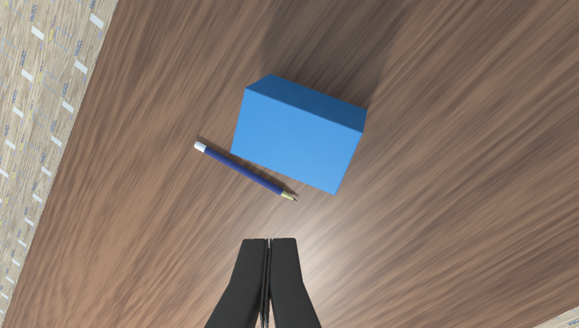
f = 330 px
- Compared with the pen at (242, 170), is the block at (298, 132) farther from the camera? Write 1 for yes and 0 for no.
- 0
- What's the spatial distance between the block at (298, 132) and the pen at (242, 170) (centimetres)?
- Close to 12.2 centimetres.
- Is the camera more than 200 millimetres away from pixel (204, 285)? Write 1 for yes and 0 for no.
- 1
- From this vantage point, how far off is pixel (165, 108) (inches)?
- Estimated at 14.9 inches.
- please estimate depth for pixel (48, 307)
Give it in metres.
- Somewhere near 0.619 metres.
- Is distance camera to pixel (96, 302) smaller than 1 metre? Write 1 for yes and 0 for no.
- 1
